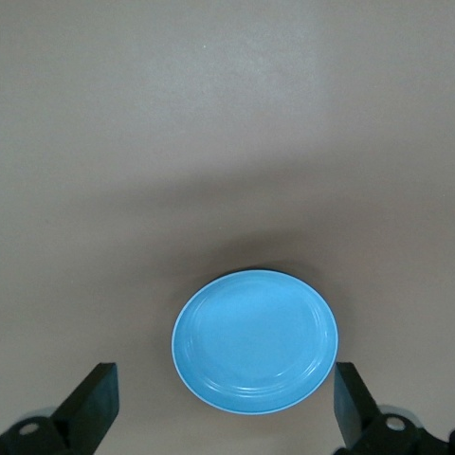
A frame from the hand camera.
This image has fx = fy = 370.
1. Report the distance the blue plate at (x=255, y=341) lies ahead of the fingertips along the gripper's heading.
28.5 centimeters.
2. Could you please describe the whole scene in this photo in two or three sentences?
A round, light blue plate with a slightly raised rim lies on a plain greyish-beige surface, with nothing on it. Two dark gripper fingers reach in from the bottom corners of the view. Soft shadows fall across the surface around the plate.
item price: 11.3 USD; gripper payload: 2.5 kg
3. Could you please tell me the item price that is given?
The item price given is 11.3 USD.
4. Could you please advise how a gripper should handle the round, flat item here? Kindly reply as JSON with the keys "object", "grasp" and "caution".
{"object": "plate", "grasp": "pinch the rim at one edge, with one finger on each side of it", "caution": "keep it level while lifting and use a gentle grip so that it doesn't slip"}
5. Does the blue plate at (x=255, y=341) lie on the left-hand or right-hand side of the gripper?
Right.
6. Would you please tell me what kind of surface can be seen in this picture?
It is a plain, smooth-looking surface in a greyish-beige colour.
